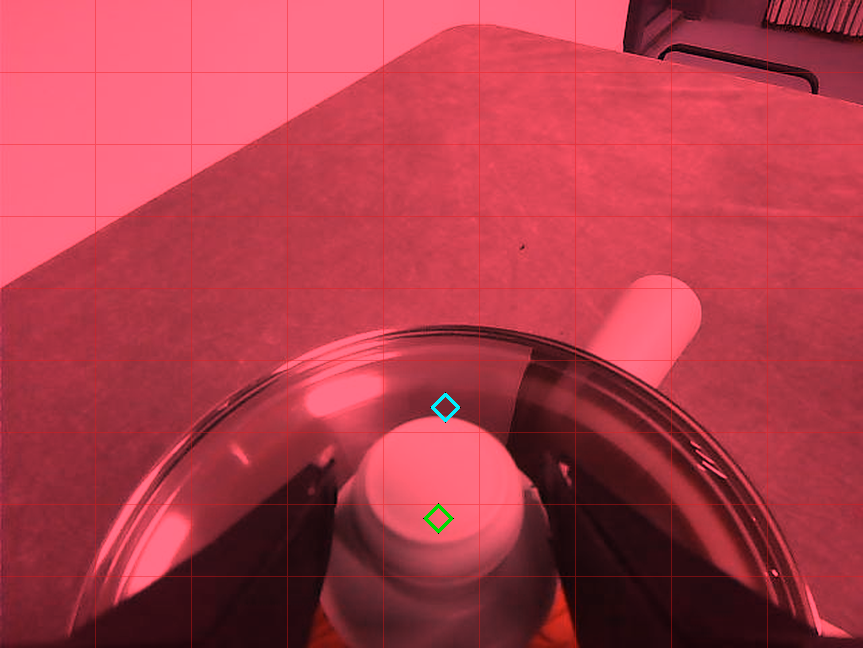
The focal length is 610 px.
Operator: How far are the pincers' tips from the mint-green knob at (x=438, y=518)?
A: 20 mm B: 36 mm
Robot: A: 20 mm
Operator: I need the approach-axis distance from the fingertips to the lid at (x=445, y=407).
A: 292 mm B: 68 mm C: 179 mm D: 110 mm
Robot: B: 68 mm
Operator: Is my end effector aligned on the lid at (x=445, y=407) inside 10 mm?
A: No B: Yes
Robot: A: No
